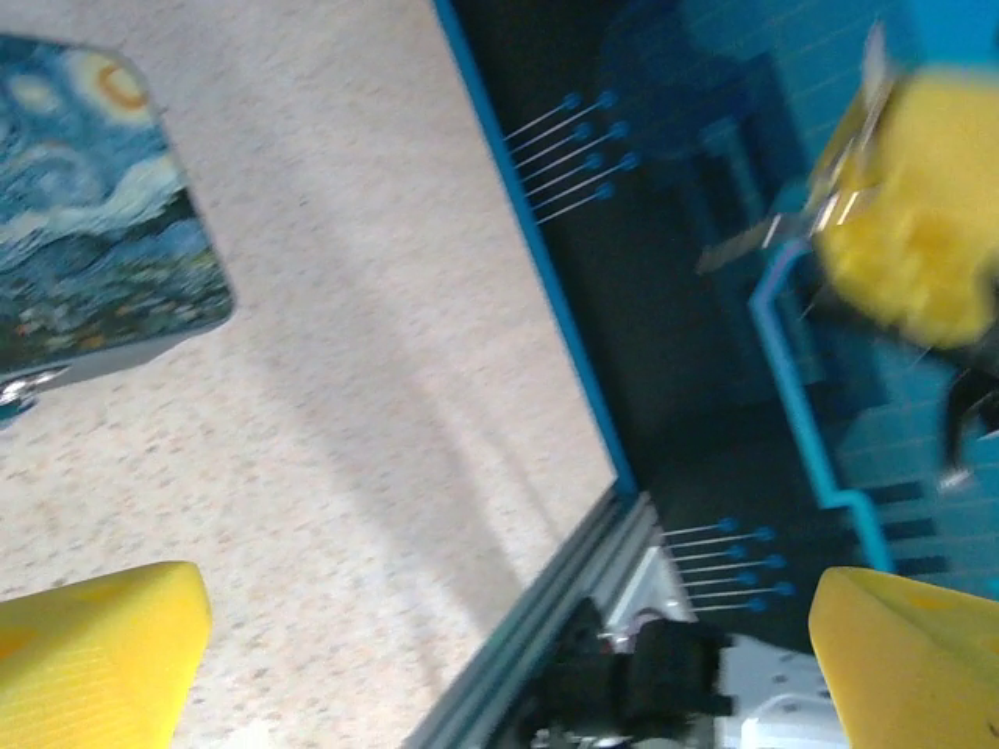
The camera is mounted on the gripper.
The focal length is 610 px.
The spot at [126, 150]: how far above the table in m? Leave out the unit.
0.076

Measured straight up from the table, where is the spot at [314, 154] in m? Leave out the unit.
0.000

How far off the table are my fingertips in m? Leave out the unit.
0.257

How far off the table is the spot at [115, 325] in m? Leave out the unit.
0.075

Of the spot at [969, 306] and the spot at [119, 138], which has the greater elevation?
spot at [969, 306]

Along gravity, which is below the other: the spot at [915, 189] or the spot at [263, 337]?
spot at [263, 337]

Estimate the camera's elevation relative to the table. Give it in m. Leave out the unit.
0.315

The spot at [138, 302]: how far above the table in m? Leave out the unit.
0.074

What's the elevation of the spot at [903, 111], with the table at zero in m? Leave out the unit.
0.328

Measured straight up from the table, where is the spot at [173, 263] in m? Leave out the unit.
0.075

